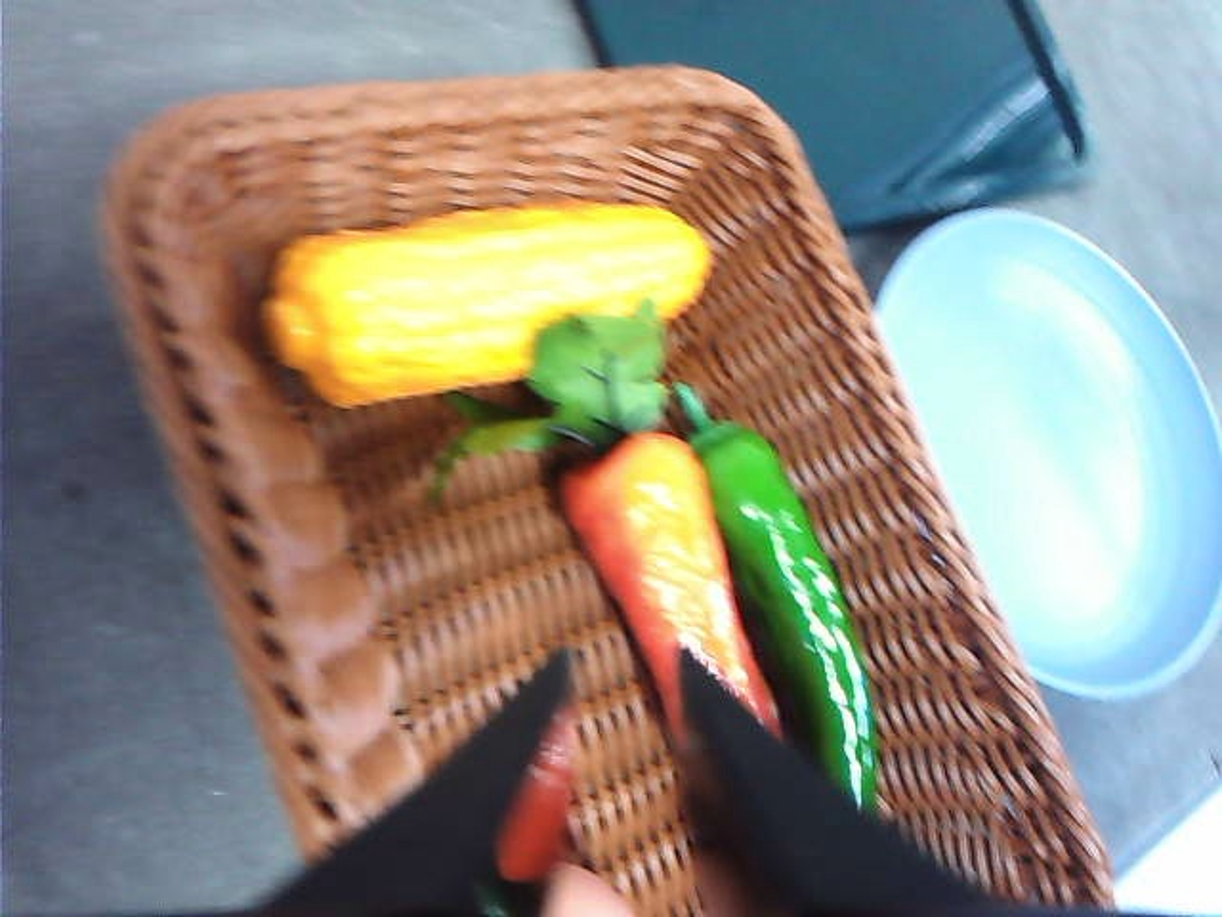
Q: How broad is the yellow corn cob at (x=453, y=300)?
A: I'd put it at 46 millimeters.
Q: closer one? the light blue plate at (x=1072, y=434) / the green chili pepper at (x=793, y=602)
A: The green chili pepper, it seems.
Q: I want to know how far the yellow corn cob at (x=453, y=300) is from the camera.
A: Maybe 218 millimeters.
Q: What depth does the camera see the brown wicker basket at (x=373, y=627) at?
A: The camera is 233 millimeters from the brown wicker basket at (x=373, y=627).
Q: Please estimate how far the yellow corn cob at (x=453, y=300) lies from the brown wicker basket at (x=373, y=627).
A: Around 90 millimeters.
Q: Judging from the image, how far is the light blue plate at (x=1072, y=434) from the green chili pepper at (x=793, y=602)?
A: ~209 millimeters
